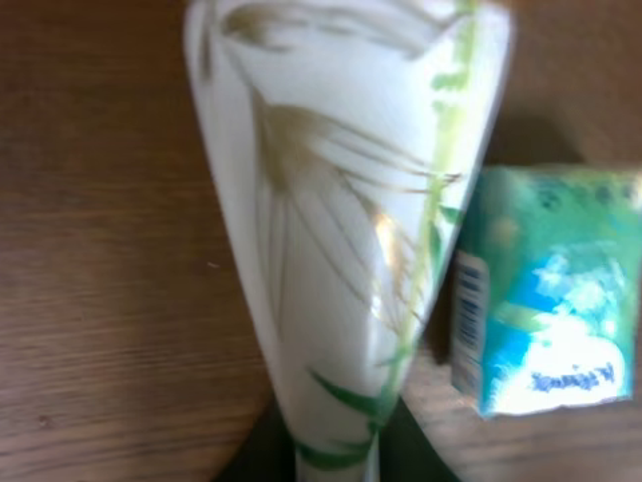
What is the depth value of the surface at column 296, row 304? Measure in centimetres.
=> 12.8 centimetres
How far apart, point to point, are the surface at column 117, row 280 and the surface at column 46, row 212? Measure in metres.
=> 0.026 metres
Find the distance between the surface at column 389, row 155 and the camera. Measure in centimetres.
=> 13.1 centimetres
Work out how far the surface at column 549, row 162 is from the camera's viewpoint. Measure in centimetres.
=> 14.3 centimetres
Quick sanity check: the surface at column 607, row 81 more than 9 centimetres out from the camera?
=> yes
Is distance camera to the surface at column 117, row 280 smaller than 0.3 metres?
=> yes
